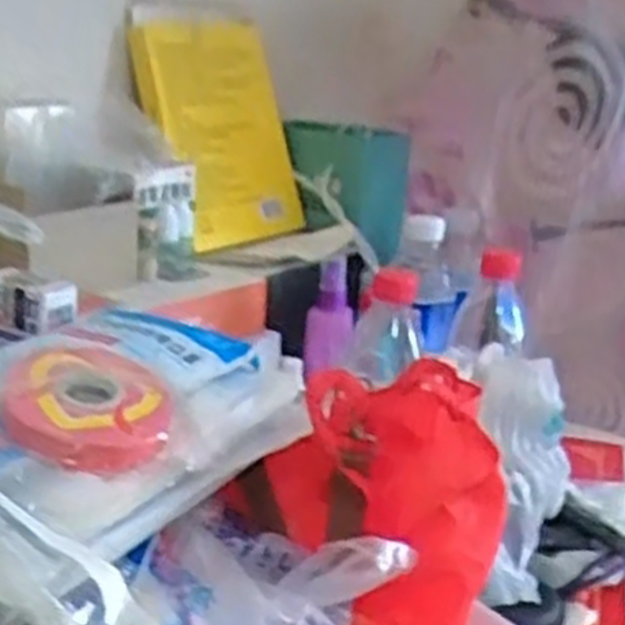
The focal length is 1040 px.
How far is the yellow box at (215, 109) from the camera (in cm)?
87.1
